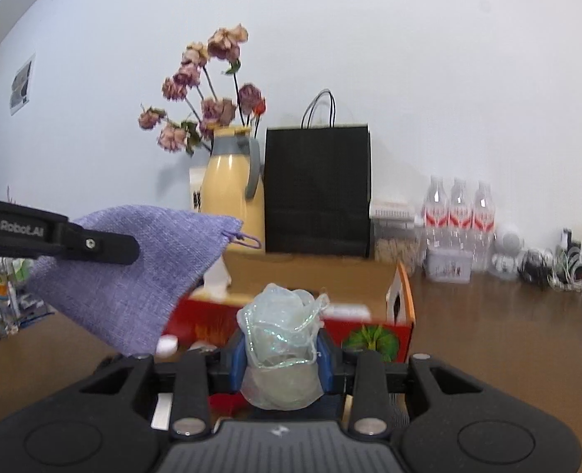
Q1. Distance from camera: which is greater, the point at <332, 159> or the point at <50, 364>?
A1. The point at <332, 159>.

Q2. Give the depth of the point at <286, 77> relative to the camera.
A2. 78.5 centimetres.

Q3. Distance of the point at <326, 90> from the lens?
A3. 76.0 centimetres.

